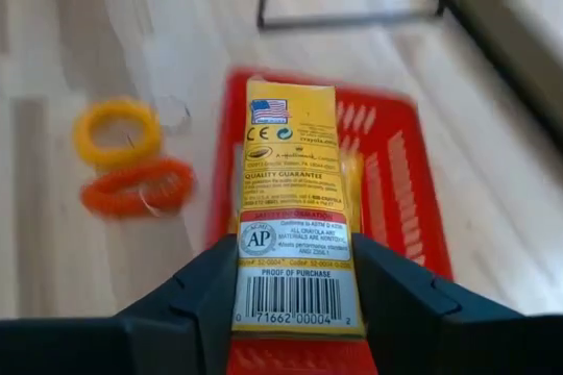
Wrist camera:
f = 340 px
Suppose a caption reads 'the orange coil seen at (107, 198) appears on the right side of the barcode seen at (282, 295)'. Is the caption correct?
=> no
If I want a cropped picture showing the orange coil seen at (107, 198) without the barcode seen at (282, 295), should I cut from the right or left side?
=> right
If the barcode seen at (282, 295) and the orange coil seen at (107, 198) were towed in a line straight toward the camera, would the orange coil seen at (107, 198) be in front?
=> no
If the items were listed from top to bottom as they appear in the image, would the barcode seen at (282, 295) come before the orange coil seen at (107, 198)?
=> no
